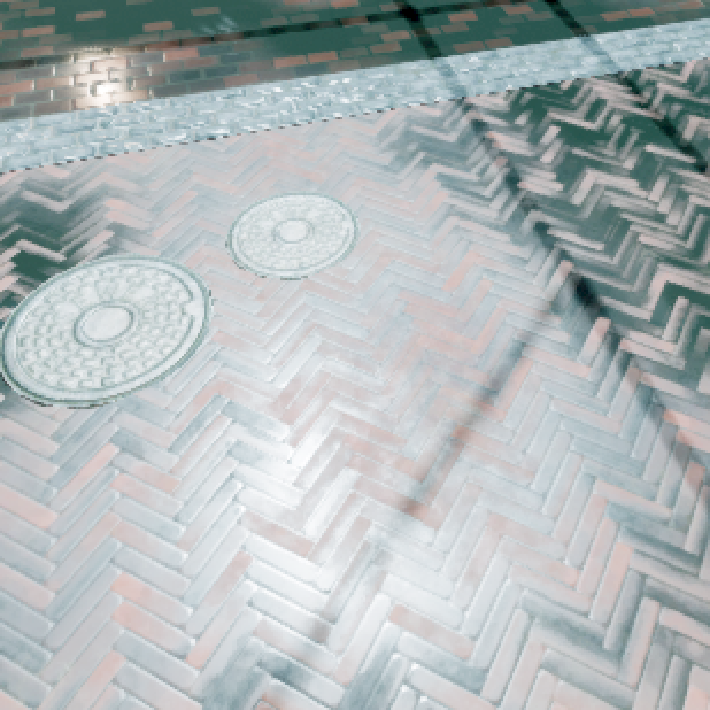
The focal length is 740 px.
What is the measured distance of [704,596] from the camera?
2883 mm

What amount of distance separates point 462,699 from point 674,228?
9.61ft

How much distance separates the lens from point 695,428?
3.35 metres

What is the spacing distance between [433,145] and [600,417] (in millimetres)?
2380

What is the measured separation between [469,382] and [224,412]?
1.19m

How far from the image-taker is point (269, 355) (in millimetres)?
3901

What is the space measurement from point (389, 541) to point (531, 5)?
509 centimetres

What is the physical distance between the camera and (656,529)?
3.08 metres

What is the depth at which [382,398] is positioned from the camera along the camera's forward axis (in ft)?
12.0

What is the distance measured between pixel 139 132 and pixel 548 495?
3.75 meters

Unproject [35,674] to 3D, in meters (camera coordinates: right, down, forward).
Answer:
(-1.13, 1.14, 3.06)

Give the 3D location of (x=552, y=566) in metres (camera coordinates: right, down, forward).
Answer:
(0.83, 0.86, 3.04)

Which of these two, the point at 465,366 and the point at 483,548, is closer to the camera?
the point at 483,548

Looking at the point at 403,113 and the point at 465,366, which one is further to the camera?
the point at 403,113

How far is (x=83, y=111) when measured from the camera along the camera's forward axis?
545 centimetres

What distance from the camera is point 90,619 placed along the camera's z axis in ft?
10.4

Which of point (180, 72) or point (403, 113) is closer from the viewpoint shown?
point (403, 113)

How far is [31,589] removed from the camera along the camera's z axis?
3263 mm

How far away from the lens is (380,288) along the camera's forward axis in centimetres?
412

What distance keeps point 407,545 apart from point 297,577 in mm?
458

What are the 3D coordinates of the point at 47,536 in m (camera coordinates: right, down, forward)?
(-1.23, 0.73, 3.40)

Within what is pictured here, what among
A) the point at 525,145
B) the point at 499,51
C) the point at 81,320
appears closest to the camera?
the point at 81,320

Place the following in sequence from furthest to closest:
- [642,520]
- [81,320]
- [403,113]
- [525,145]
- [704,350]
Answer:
[403,113] > [525,145] > [81,320] > [704,350] > [642,520]
